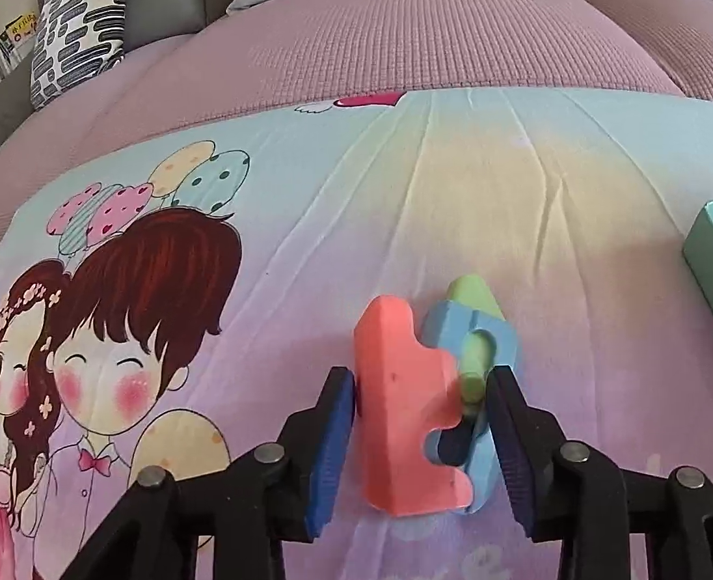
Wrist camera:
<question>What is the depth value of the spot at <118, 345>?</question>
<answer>about 184 millimeters</answer>
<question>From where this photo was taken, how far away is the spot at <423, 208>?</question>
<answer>about 186 millimeters</answer>
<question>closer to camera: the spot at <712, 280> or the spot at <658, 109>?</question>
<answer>the spot at <712, 280></answer>
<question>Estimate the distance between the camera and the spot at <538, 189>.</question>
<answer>about 176 millimeters</answer>
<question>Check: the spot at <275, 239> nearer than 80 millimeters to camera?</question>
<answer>no</answer>
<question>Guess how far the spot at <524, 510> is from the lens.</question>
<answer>about 69 millimeters</answer>
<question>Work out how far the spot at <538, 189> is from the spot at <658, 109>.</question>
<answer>about 138 millimeters</answer>
